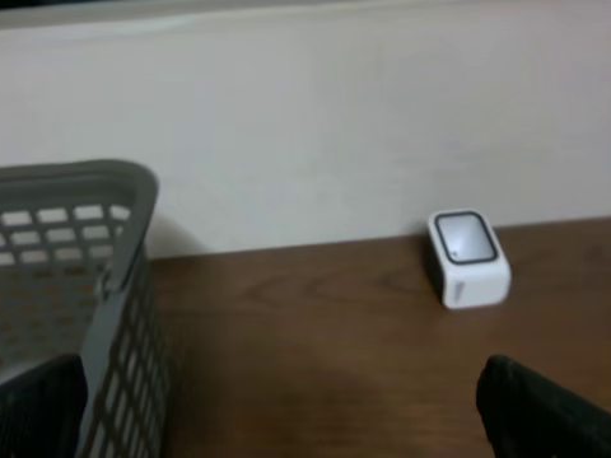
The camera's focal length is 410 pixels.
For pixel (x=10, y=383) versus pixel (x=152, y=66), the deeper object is pixel (x=152, y=66).
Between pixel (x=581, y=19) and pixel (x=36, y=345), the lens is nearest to pixel (x=36, y=345).
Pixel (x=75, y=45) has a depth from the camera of 19 in.
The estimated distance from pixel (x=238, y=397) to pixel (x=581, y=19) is 25 in.
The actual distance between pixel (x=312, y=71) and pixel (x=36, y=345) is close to 19 in.
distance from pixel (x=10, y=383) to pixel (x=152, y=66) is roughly 20 in
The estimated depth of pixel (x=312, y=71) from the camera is 21 in.
